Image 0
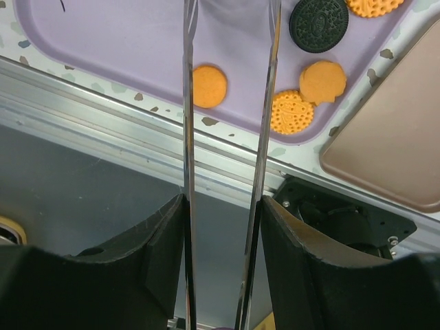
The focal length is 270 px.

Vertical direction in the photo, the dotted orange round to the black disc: up.
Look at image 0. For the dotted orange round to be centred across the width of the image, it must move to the left.
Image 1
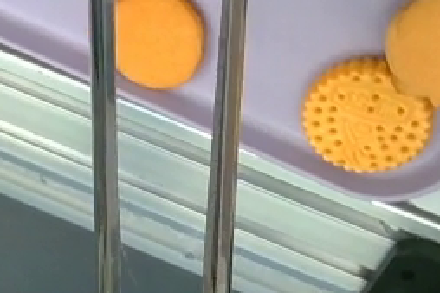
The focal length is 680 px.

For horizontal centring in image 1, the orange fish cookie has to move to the left.
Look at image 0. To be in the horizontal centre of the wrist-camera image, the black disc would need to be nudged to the left.
